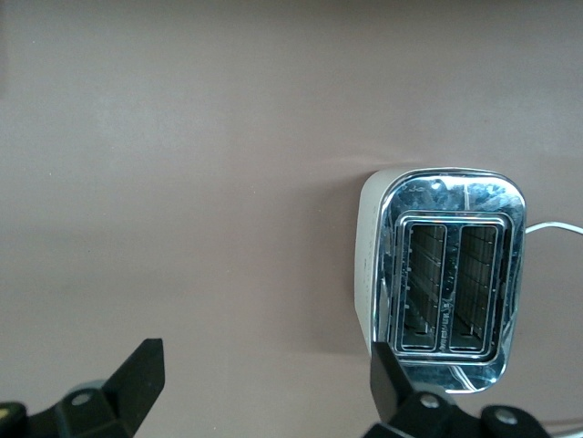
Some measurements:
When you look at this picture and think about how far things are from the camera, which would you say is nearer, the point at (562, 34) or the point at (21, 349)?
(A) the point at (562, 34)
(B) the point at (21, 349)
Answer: (A)
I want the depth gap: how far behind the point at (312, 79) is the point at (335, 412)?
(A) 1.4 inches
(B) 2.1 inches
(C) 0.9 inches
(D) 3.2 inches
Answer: (D)
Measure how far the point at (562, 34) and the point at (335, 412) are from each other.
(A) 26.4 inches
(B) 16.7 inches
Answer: (A)
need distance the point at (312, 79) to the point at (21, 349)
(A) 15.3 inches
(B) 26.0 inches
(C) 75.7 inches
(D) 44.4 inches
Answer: (B)
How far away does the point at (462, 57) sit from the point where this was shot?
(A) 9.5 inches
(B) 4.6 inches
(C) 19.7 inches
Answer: (C)
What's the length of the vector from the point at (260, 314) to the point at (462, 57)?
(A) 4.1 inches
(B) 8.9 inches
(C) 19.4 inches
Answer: (C)
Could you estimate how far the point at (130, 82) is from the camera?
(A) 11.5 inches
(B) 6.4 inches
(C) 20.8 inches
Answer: (C)
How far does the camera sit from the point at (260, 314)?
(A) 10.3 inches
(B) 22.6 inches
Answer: (B)
